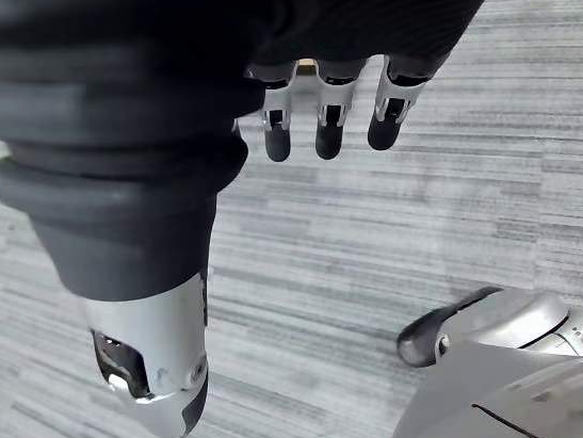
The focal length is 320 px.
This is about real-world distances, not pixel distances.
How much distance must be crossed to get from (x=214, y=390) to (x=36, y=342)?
0.502 m

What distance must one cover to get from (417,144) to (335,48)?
0.612 metres

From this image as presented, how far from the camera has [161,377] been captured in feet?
0.236

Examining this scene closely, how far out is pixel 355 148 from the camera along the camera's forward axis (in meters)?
0.678

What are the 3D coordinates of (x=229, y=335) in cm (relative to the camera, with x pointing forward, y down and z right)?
(65.8, 24.1, -12.8)

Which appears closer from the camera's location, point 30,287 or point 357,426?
point 357,426

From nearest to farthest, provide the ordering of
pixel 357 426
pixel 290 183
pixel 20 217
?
pixel 357 426, pixel 290 183, pixel 20 217

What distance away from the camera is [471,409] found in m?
0.167

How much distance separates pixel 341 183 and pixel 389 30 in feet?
1.957

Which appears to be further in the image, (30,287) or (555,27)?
(30,287)

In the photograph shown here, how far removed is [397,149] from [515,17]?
0.342 meters

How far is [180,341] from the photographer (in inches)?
2.82

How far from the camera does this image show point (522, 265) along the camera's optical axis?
1.804 feet

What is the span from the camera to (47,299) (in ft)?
2.640

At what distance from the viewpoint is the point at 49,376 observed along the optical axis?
2.441 feet

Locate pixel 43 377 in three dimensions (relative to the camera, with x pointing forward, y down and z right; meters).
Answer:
(0.748, 0.384, -0.600)

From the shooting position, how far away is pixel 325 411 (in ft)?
1.887

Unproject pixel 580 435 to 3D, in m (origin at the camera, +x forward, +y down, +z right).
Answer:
(0.121, 0.083, 0.110)

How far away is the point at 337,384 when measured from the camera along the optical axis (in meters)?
0.579

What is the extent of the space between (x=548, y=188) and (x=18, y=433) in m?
1.248

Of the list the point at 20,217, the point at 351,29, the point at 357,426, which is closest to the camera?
the point at 351,29

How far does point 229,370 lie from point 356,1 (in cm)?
68.6

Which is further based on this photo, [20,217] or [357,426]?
[20,217]
